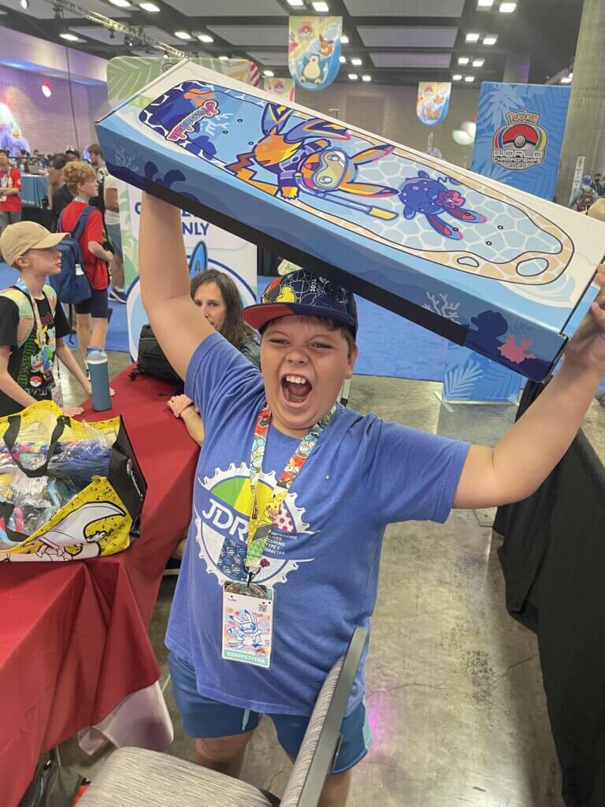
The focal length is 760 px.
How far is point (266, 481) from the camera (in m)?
1.40
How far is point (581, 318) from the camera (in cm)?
115.3
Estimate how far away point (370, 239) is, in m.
1.21
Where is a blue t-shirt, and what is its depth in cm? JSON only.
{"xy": [302, 537], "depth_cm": 138.2}
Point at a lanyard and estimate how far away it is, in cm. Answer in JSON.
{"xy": [282, 484], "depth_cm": 139.4}
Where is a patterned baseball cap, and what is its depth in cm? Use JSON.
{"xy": [303, 301], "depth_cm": 133.9}
